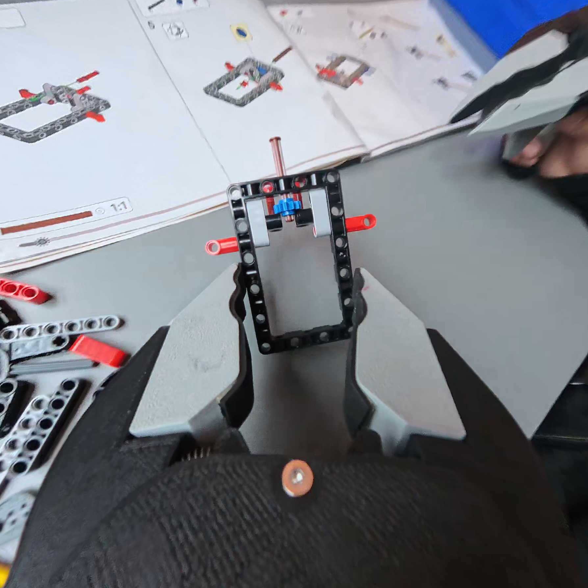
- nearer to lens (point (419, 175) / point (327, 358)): Point (327, 358).
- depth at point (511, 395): 194 mm.
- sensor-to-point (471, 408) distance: 65 mm.
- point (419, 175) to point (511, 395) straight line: 200 mm.
